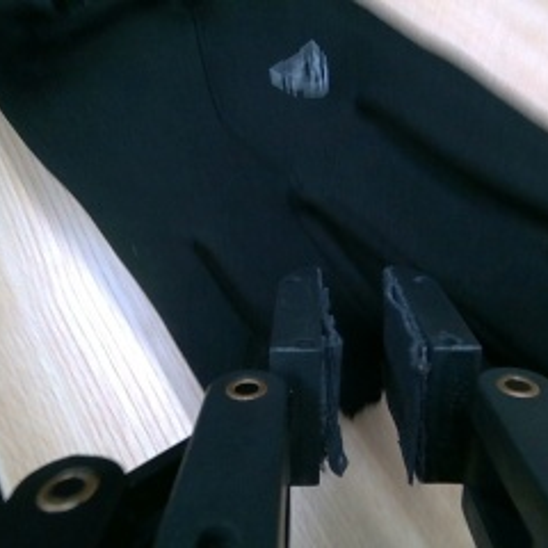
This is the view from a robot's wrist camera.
> Assess: is the small white logo too wide for a finger spread of 37 mm?
A. No
B. Yes
A
> Hey, the place where the small white logo seen at (300, 74) is: how would the glove seen at (268, 142) have to move to get there, in the camera's left/right, up/down and forward/back?
A. right: 9 mm / up: 23 mm / forward: 11 mm
B. right: 9 mm / down: 23 mm / forward: 11 mm
A
